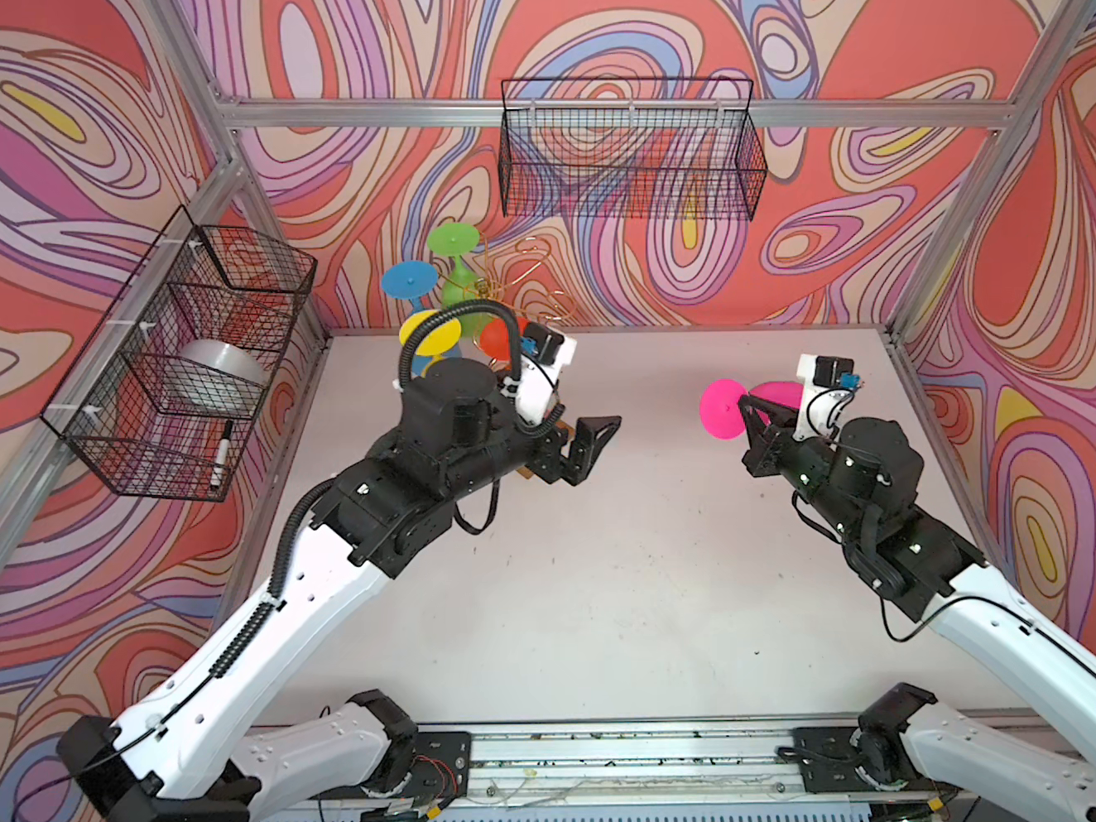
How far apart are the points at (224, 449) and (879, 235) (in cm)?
112.3
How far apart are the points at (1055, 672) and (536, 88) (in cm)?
92.8
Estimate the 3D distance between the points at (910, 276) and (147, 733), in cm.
131.1
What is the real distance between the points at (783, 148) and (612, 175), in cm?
28.5
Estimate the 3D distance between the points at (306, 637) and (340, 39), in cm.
81.9
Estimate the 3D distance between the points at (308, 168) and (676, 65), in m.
0.612
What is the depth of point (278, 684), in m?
0.427
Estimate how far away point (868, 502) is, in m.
0.555
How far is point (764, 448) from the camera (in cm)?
63.8
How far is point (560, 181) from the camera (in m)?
1.045
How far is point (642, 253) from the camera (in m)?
1.153
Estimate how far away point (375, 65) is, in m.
0.892
